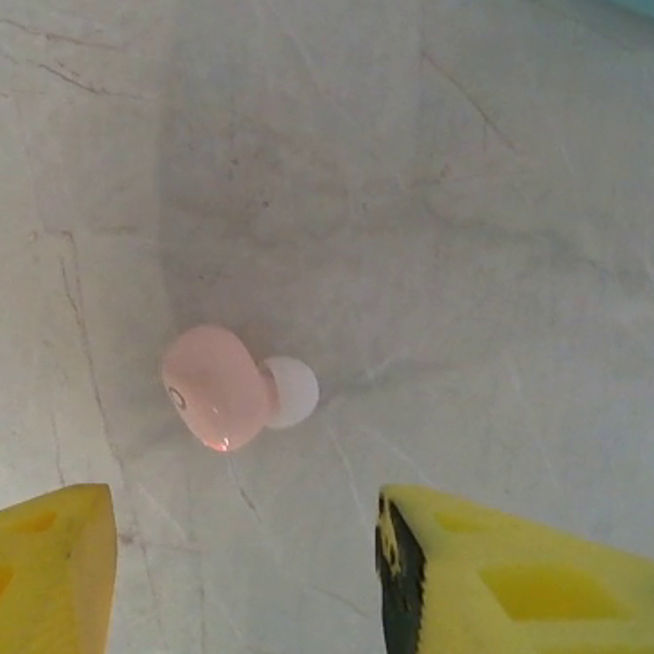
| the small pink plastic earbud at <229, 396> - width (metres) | 0.021 |
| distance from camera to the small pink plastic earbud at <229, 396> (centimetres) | 12.6 |
